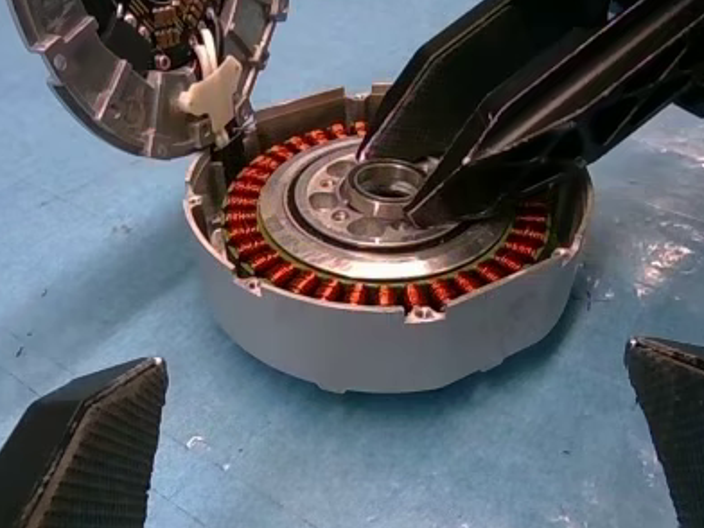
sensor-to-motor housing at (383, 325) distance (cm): 13.1
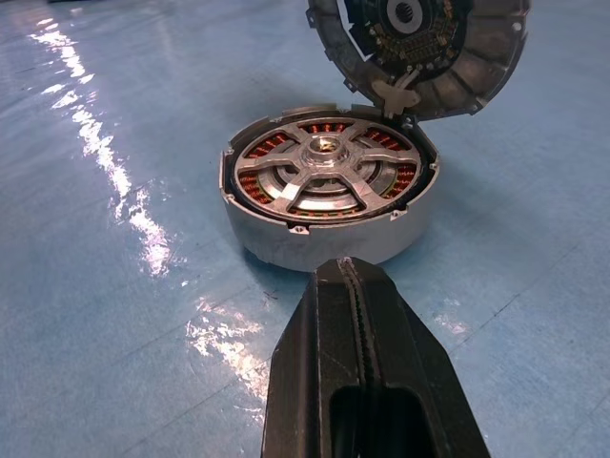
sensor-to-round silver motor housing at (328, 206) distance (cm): 15.1
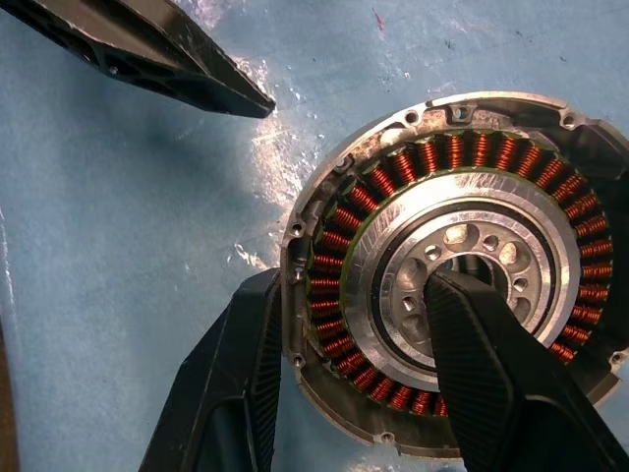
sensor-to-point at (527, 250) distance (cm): 10.0
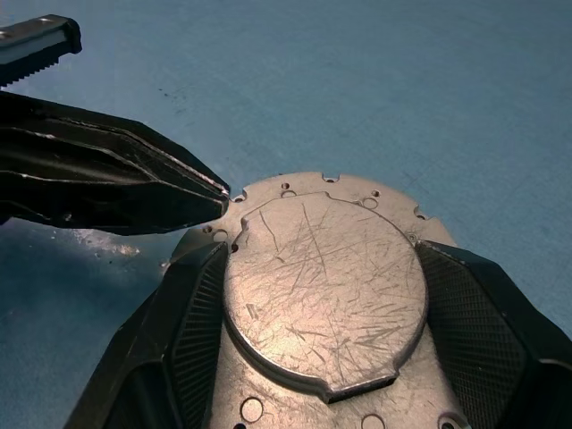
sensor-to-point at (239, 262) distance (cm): 10.1
